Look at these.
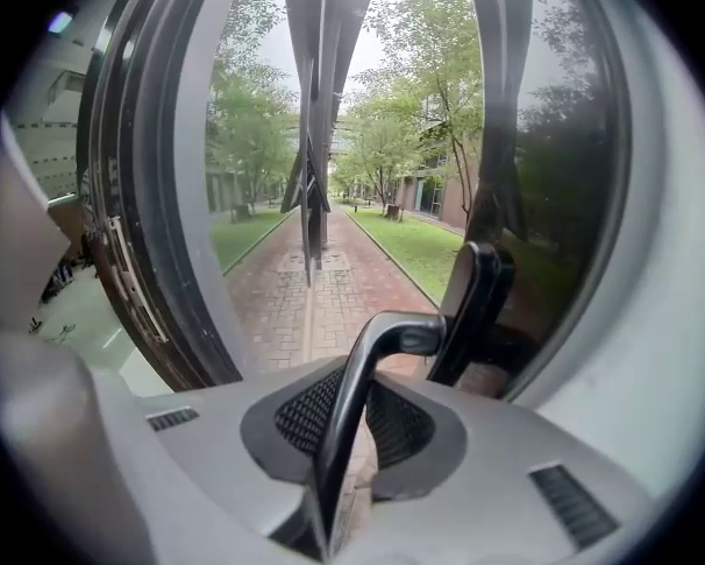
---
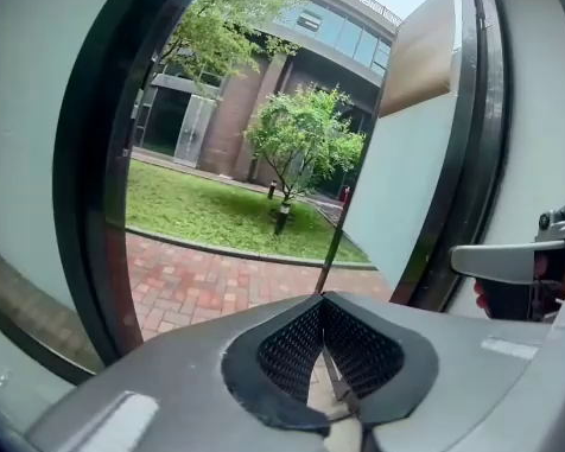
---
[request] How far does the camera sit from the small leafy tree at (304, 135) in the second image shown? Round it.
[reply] Around 2.8 m.
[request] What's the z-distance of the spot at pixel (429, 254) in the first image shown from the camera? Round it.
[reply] 3.7 m from the camera.
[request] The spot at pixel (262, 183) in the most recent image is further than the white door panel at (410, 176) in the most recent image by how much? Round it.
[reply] The gap is 6.1 m.
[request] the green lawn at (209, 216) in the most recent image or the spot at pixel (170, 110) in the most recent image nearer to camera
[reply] The nearer one is the green lawn at (209, 216) in the most recent image.
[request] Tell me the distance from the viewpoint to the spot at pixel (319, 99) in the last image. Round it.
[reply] Roughly 2.7 m from the viewpoint.
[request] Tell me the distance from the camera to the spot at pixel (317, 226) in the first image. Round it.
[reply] Around 2.5 m.
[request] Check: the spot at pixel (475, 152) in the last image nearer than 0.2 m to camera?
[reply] nope
